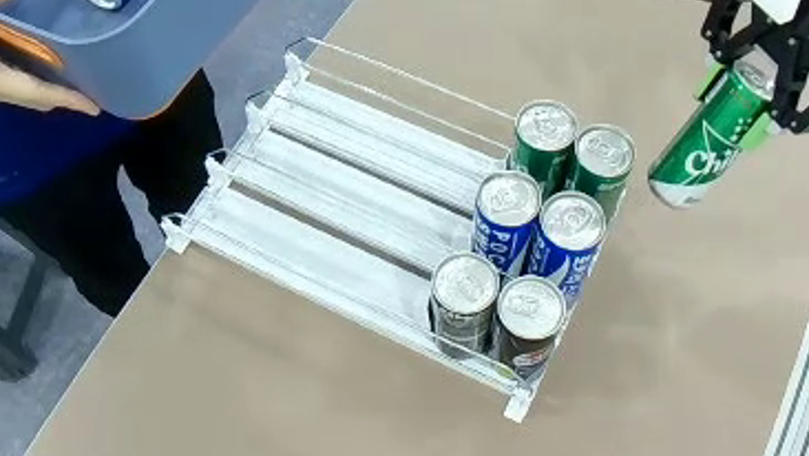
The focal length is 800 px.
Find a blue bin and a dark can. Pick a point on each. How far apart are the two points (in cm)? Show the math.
Blue bin: pixel (131, 58), depth ≈ 49.9 cm
Dark can: pixel (529, 306), depth ≈ 59.2 cm
Gap across the image ≈ 32.3 cm
Depth gap = 59.2 − 49.9 = 9.3 cm
Total distance = √(gap across the image² + depth gap²) = √(32.3² + 9.3²) = 33.6 cm
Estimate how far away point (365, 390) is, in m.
0.697
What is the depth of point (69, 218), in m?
0.949
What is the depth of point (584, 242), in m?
0.598
